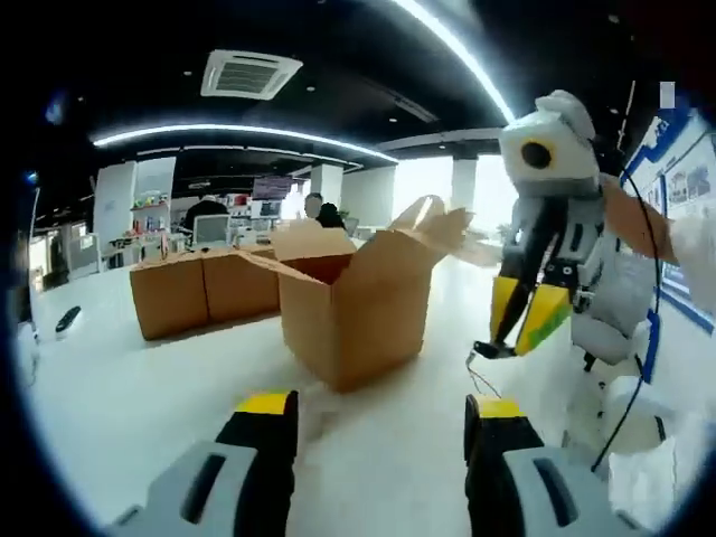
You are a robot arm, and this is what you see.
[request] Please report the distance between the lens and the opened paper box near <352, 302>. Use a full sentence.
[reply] The camera is separated from the opened paper box near <352, 302> by 138 millimetres.
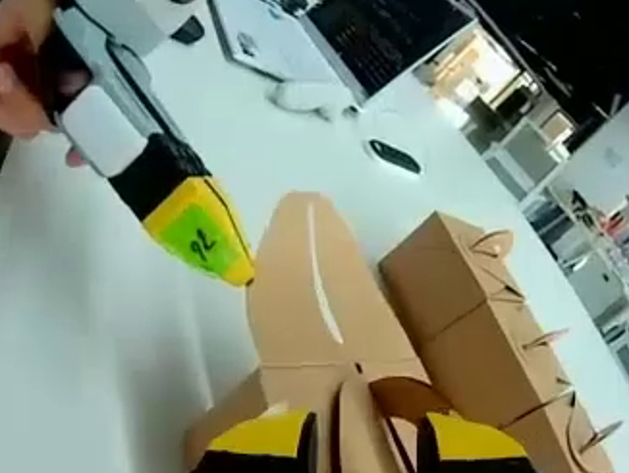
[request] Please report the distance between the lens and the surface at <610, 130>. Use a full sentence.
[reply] The camera is separated from the surface at <610, 130> by 4027 millimetres.
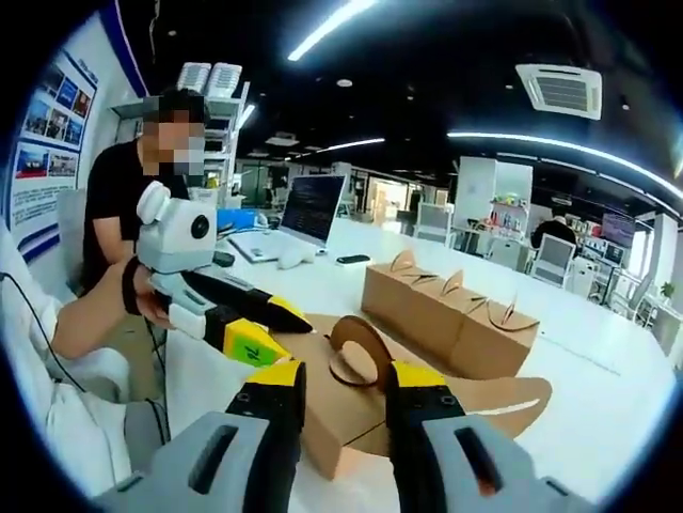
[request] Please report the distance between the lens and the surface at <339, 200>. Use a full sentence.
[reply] The camera is separated from the surface at <339, 200> by 685 millimetres.
